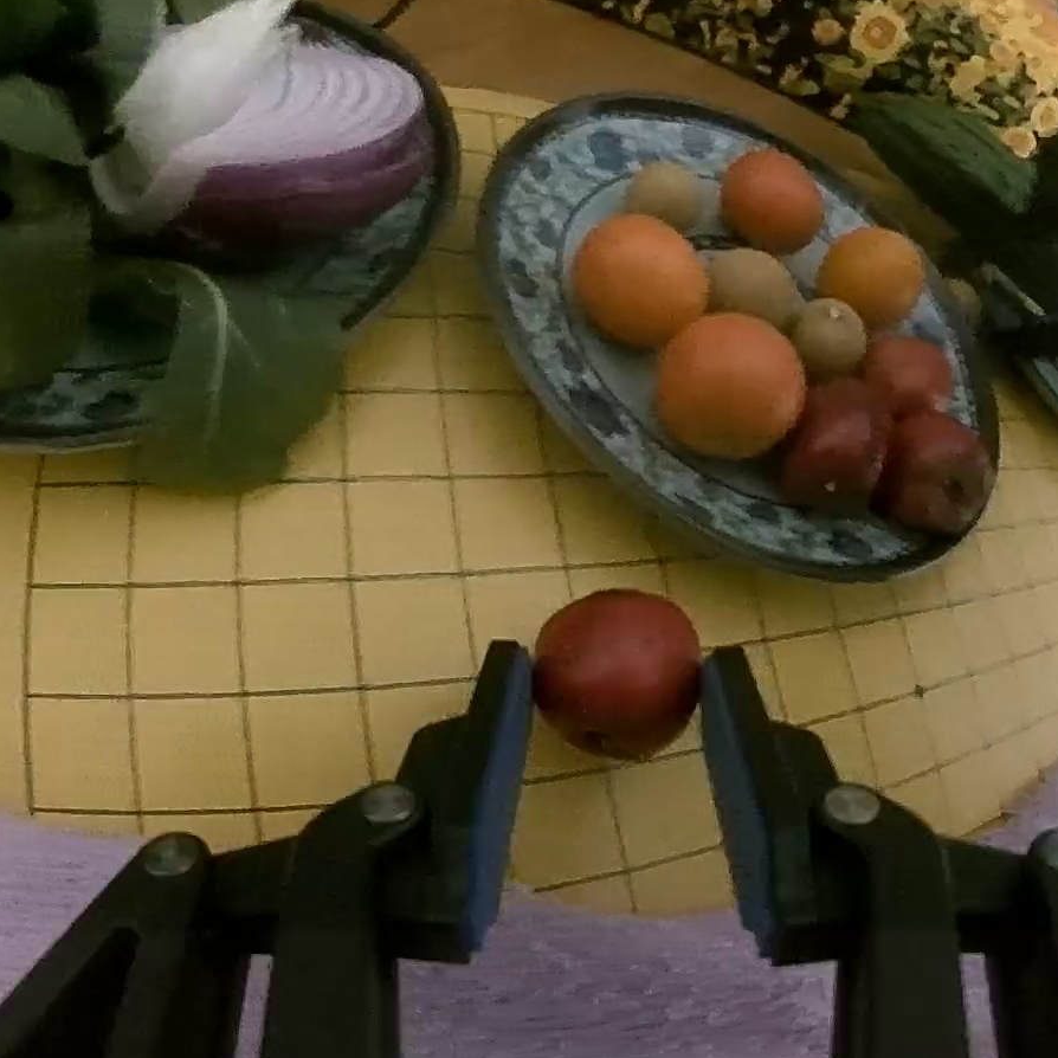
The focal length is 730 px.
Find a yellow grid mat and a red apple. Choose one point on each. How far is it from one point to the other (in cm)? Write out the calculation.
Yellow grid mat: at (223, 547), depth ≈ 13.4 cm
Red apple: at (618, 669), depth ≈ 11.7 cm
Offset in the image plane ≈ 8.2 cm
Depth offset = 13.4 - 11.7 = 1.7 cm
Total distance = √(offset in the image plane² + depth offset²) = √(8.2² + 1.7²) = 8.4 cm
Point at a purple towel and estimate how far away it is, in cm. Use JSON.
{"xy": [521, 1031], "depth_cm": 10.5}
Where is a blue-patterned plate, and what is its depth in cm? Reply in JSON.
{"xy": [521, 286], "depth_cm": 17.5}
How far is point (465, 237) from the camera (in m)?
0.193
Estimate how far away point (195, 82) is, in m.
0.112
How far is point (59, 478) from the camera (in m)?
0.124
